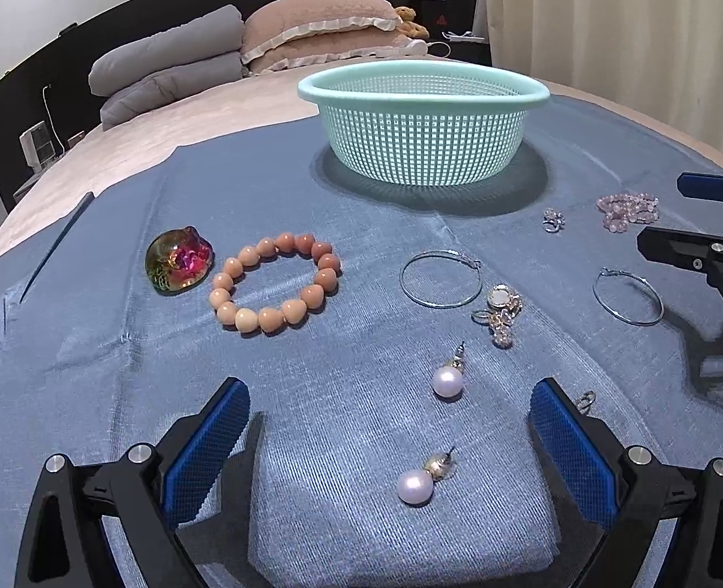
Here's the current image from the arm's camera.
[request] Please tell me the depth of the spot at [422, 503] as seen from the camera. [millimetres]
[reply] 100 mm
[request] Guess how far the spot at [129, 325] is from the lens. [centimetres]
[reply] 17 cm
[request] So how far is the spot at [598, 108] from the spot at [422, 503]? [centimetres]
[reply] 66 cm
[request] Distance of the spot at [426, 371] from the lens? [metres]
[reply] 0.14 m
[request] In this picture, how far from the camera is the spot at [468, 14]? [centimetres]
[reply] 137 cm
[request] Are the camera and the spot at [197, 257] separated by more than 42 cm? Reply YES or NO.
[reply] NO
